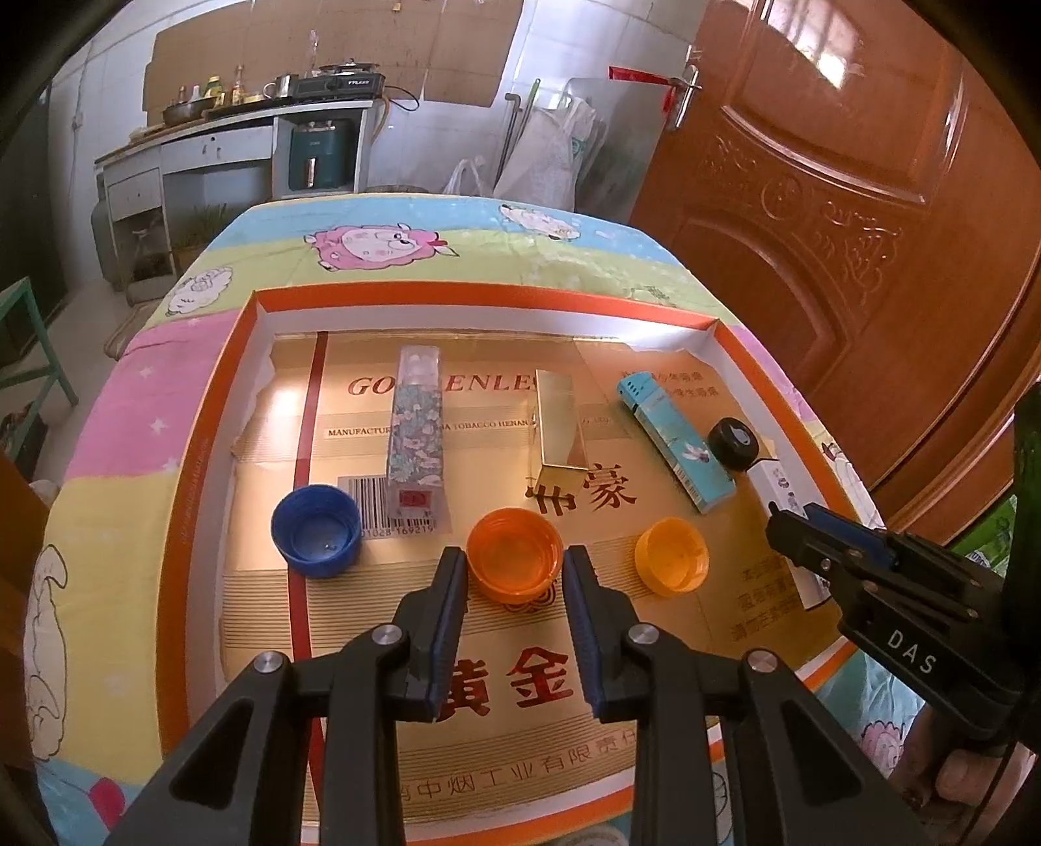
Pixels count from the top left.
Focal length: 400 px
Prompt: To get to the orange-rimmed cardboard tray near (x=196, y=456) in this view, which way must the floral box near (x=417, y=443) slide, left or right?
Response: Left

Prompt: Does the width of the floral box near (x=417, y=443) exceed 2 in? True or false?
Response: False

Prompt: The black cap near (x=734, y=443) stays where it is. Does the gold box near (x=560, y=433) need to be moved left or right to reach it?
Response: Right

